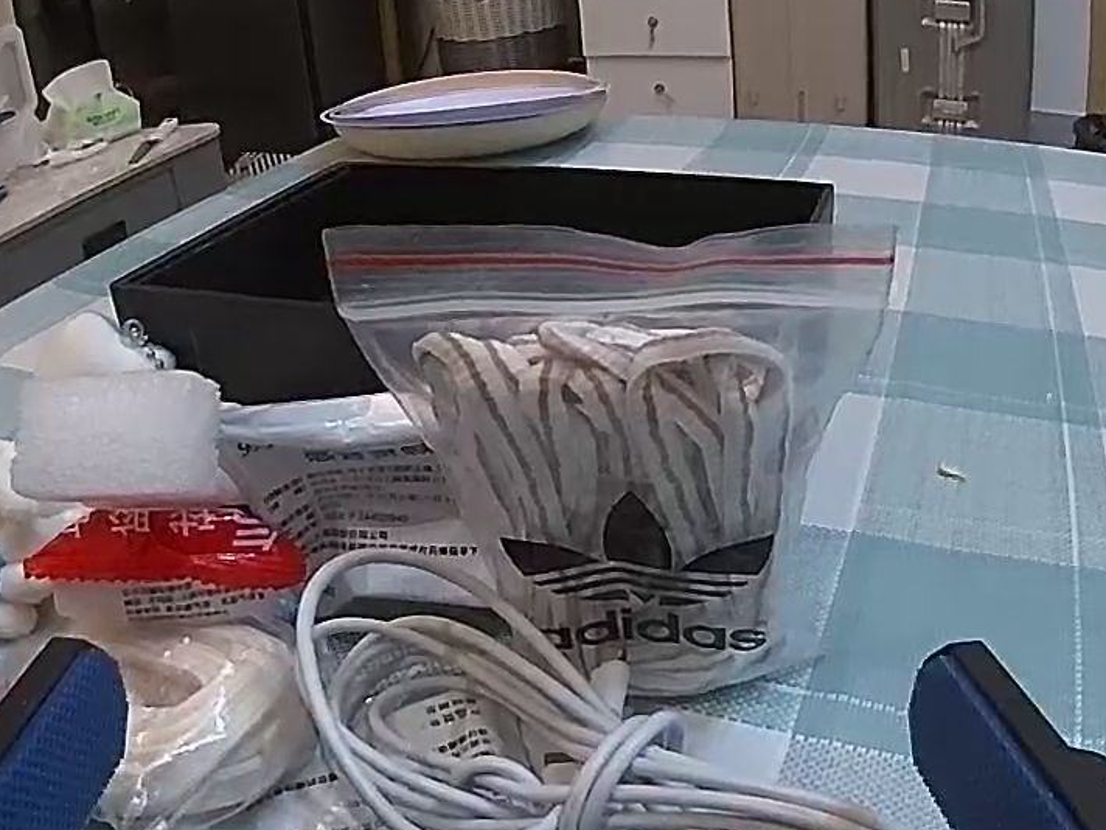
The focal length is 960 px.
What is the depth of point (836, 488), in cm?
26.0
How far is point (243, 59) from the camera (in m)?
2.424
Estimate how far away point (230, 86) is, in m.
2.484
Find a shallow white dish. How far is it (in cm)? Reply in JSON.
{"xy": [460, 120], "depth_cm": 55.9}
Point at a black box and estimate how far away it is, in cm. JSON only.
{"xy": [236, 302], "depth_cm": 22.9}
